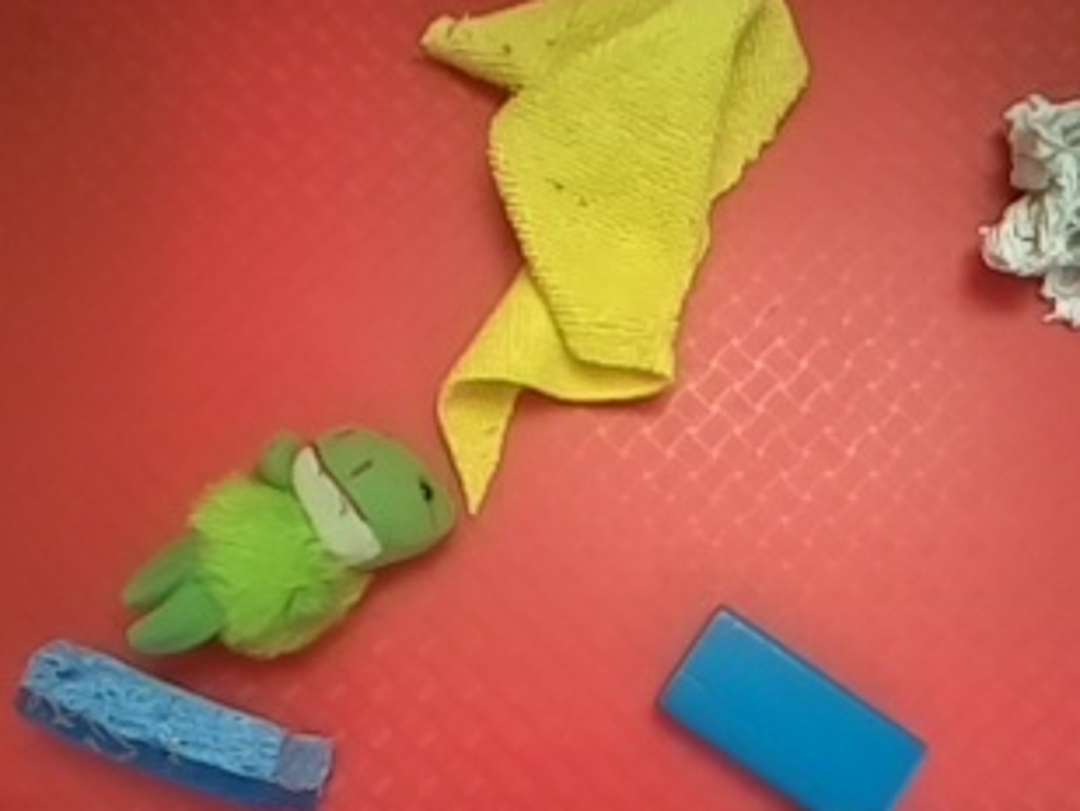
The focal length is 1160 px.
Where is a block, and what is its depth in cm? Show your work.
Pixel: (791, 725)
Edge pixels: (685, 654), (900, 803)
Apparent size = √((900 - 685)² + (803 - 654)²) = 262 px
Actual size ≈ 6.4 cm
Depth = focal length × actual size / apparent size = 1160 × 6.4 / 262 = 28.3 cm
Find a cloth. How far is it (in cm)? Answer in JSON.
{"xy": [616, 176], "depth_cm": 29.3}
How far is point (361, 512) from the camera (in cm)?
28.1
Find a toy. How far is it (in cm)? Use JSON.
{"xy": [277, 543], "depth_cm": 27.7}
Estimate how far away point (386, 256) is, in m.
0.304
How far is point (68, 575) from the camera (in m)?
0.293
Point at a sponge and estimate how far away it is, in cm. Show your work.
Pixel: (169, 725)
Edge pixels: (27, 675), (321, 788)
Apparent size = √((321 - 27)² + (788 - 675)²) = 315 px
Actual size ≈ 7.6 cm
Depth = focal length × actual size / apparent size = 1160 × 7.6 / 315 = 28.0 cm
